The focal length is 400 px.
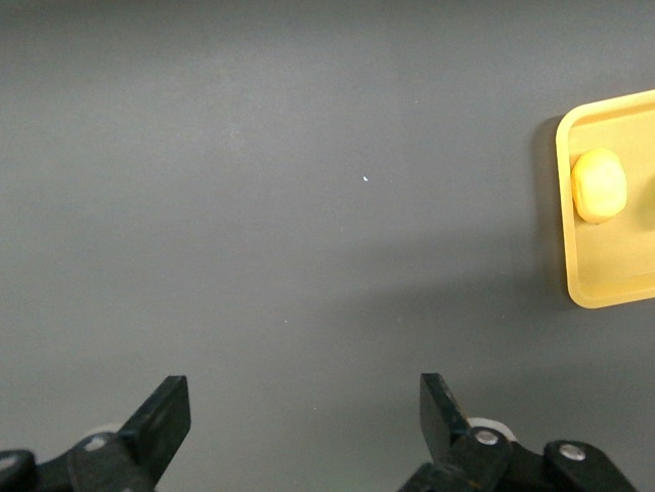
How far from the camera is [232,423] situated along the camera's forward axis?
0.596 meters

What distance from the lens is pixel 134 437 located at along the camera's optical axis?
0.374 ft

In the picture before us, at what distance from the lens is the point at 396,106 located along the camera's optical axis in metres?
0.501

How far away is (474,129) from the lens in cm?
50.6

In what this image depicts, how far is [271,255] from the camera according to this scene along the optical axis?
54.2 cm

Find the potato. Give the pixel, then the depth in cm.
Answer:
(599, 185), 47.2 cm

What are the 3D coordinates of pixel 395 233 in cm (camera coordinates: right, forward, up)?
(8.7, 53.4, 2.3)

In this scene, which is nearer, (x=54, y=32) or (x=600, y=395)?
(x=54, y=32)

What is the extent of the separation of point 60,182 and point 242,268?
263mm

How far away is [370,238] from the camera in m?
0.536

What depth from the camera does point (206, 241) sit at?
21.17 inches

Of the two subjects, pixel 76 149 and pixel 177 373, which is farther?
pixel 177 373

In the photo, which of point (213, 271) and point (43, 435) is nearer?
point (213, 271)

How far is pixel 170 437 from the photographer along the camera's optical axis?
0.134 metres

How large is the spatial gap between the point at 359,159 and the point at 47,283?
0.466 m

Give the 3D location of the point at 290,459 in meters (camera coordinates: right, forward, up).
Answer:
(-0.062, 0.608, -0.322)

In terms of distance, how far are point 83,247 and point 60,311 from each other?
0.103 m

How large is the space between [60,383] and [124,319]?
0.148 meters
